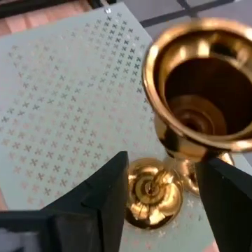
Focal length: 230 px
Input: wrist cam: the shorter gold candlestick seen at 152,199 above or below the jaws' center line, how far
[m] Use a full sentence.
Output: In the wrist view, the vertical jog that puts the tool tip in line with the shorter gold candlestick seen at 152,199 is 0.081 m down.
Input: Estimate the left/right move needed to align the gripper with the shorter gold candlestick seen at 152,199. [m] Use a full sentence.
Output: Measured sideways from the fingers, the position of the shorter gold candlestick seen at 152,199 is 0.005 m to the left.
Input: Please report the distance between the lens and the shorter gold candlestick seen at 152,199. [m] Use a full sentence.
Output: The range from the camera to the shorter gold candlestick seen at 152,199 is 0.210 m.
